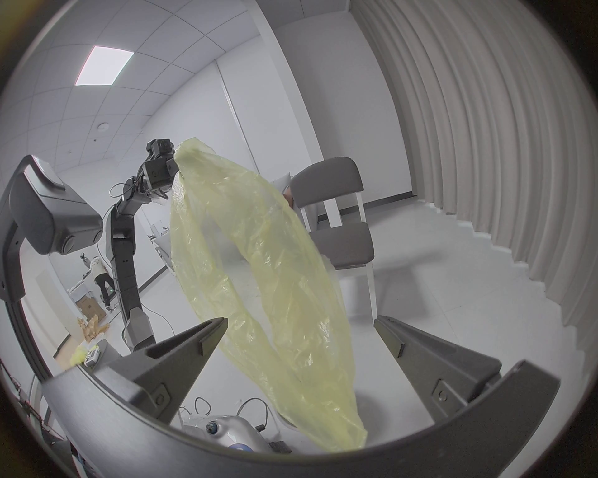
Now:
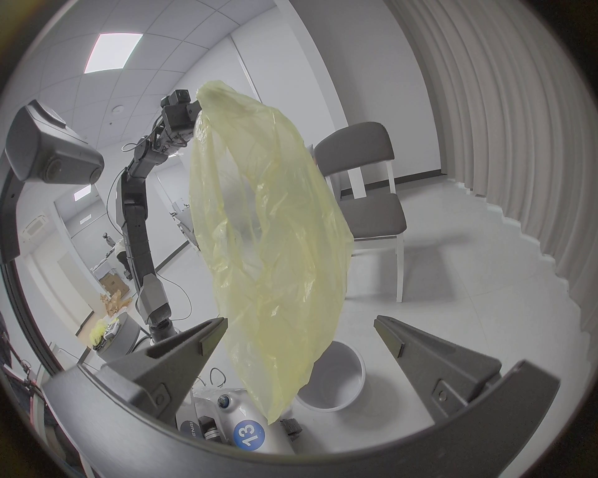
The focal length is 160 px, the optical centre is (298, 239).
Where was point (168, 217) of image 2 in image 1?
[147, 241]
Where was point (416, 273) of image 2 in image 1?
[390, 294]
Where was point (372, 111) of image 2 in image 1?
[345, 140]
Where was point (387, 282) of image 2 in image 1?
[363, 305]
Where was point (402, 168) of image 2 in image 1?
[374, 193]
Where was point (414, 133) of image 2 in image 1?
[385, 160]
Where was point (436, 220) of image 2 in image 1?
[408, 241]
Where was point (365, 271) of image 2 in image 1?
[342, 295]
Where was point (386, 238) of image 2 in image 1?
[357, 267]
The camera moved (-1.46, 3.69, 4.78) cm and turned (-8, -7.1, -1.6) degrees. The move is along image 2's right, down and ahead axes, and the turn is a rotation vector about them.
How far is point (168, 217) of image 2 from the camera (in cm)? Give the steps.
In image 1: (147, 241)
Lens distortion: too large to triangulate
Estimated depth ≈ 299.0 cm
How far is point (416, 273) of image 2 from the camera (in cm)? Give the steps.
In image 1: (390, 294)
Lens distortion: too large to triangulate
Estimated depth ≈ 76.1 cm
